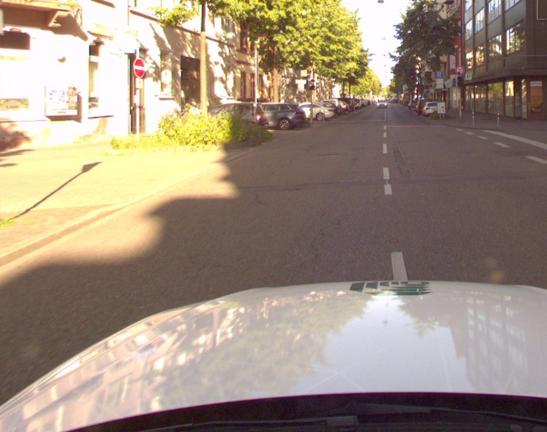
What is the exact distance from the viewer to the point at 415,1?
111 ft

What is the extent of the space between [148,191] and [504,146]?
1050 cm

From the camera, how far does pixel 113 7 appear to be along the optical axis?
2082 cm

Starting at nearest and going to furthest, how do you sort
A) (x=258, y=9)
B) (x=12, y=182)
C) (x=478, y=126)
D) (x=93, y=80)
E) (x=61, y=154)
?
(x=12, y=182) < (x=61, y=154) < (x=93, y=80) < (x=478, y=126) < (x=258, y=9)

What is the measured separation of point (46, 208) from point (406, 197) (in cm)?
522

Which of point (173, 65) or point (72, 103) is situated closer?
point (72, 103)

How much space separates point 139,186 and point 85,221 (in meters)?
2.80

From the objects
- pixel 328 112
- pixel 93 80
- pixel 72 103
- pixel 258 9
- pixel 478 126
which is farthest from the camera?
pixel 328 112

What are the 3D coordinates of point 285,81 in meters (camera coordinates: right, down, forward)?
(1.27, -14.14, 52.12)

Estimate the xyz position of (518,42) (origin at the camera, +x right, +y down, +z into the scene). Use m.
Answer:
(17.41, -11.77, 30.66)

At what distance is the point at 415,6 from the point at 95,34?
24.2 m

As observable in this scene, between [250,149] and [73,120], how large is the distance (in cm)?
744

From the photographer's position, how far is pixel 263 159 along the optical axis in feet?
43.1

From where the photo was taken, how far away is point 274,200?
25.5 feet

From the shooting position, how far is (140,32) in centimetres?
2296

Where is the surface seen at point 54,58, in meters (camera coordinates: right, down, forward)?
(-7.49, -5.51, 18.32)

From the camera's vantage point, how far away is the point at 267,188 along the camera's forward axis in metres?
8.79

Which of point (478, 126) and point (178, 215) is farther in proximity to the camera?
point (478, 126)

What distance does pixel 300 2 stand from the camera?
89.0 ft

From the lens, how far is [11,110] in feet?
59.8

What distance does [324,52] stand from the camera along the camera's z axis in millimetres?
42722

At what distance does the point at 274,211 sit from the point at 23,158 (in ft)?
36.9

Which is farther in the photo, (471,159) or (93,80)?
(93,80)
